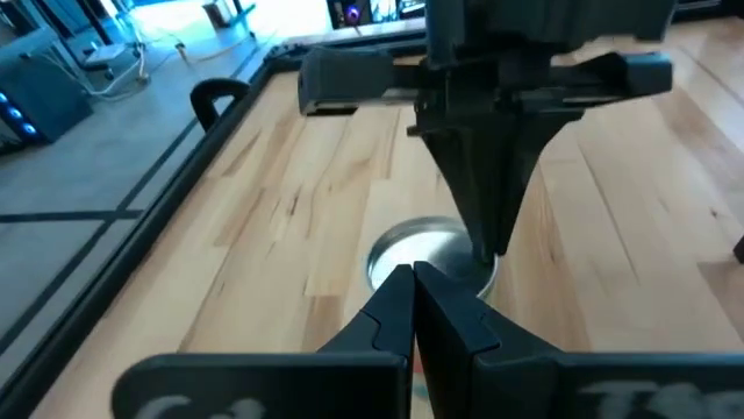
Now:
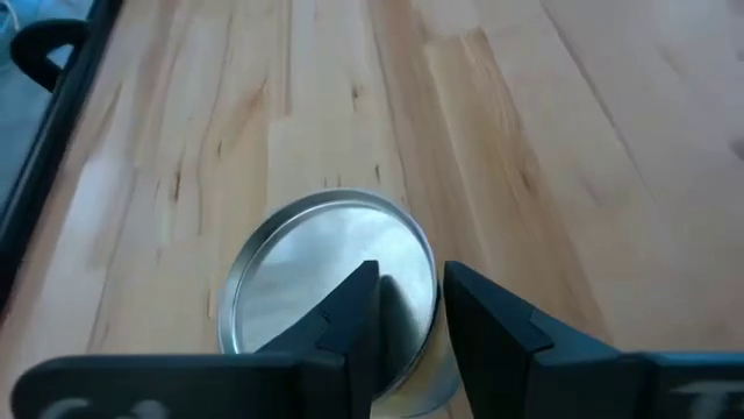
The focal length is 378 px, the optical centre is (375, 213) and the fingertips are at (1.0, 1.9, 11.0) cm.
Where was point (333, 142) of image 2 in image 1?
[417, 203]
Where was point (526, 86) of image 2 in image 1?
[562, 200]
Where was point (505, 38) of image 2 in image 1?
[553, 167]
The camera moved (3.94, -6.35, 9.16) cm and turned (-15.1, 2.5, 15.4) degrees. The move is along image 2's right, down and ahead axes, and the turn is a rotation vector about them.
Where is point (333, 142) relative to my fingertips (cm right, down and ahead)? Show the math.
Same point in image 1: (417, 203)
Lens distortion: small
With the camera's turn undone = (417, 203) rotated by (15.1, -2.5, -15.4) degrees = (384, 92)
Shift in x = 384 - 333 = 51 px
Pixels from centre = 384 - 375 = 9 px
Depth = (focal length * move right - pixels from centre * move ahead) / shift = (378 * 3.94 - 9 * 9.16) / 51 = (1489.32 - 82.44) / 51 = 1406.88 / 51 = 27.6 cm
Right of the camera = (x - centre x) * depth / focal length = (333 - 375) * 27.6 / 378 = -3.1 cm
Down from the camera = (y - centre y) * depth / focal length = (142 - 213) * 27.6 / 378 = -5.2 cm
Offset = (right, down, depth) - fingertips = (-3.1, -5.2, 27.6) - (1.0, 1.9, 11.0) = (-4.1, -7.1, 16.6) cm
Would the fingertips close on that exact spot? no
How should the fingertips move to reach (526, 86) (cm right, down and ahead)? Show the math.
Same point in image 1: (562, 200)
Lens distortion: small
With the camera's turn undone = (562, 200) rotated by (15.1, -2.5, -15.4) degrees = (529, 49)
Shift in y = 49 - 86 = -37 px
Pixels from centre = 49 - 213 = -164 px
Depth = (focal length * move down - pixels from centre * move ahead) / shift = (378 * (-6.35) - (-164) * 9.16) / (-37) = (-2400.3 - (-1502.24)) / (-37) = -898.06 / (-37) = 24.3 cm
Right of the camera = (x - centre x) * depth / focal length = (526 - 375) * 24.3 / 378 = 9.7 cm
Down from the camera = (y - centre y) * depth / focal length = (86 - 213) * 24.3 / 378 = -8.2 cm
Offset = (right, down, depth) - fingertips = (9.7, -8.2, 24.3) - (1.0, 1.9, 11.0) = (8.7, -10.1, 13.3) cm
Would the fingertips close on that exact spot? no
